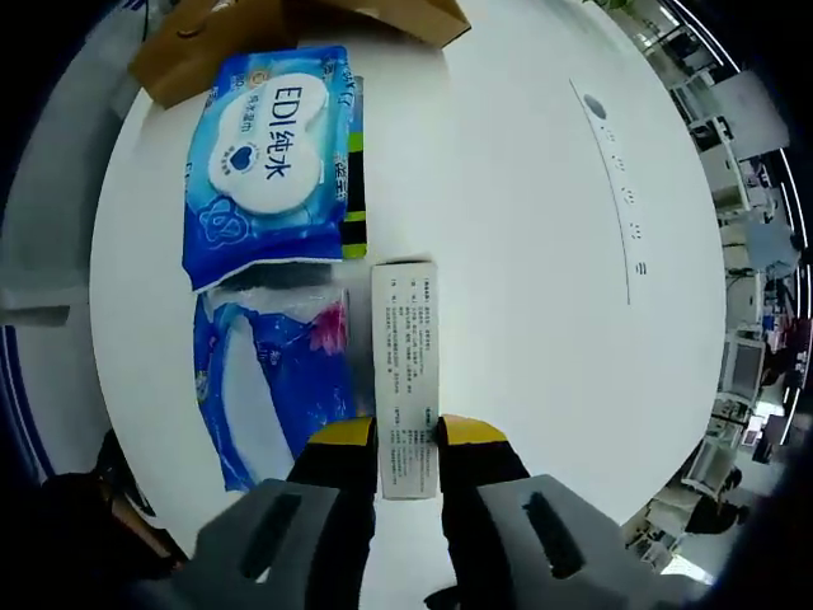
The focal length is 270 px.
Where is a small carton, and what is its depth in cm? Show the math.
Pixel: (407, 374)
Edge pixels: (375, 381), (438, 378)
Size in the image = √((438 - 375)² + (381 - 378)²) = 63 px
Actual size ≈ 2.7 cm
Depth = focal length · actual size / size in the image = 270 · 2.7 / 63 = 11.6 cm
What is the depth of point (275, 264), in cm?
15.9
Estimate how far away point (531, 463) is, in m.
0.191
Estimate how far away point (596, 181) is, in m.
0.203
